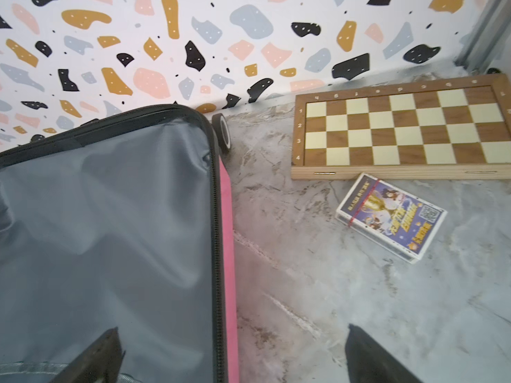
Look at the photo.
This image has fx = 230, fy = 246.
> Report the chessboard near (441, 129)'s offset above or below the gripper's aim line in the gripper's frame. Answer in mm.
up: 43 mm
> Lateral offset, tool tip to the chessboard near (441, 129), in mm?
right: 233 mm
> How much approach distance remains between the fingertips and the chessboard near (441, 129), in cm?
about 21.3 cm
